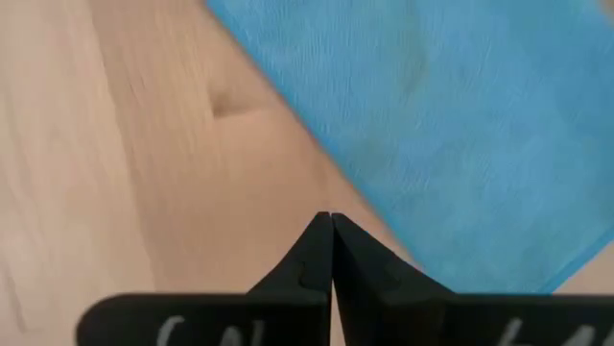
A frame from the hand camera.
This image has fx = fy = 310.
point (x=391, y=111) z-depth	0.160 meters
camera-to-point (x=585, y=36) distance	0.162 meters
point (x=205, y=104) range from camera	0.156 meters
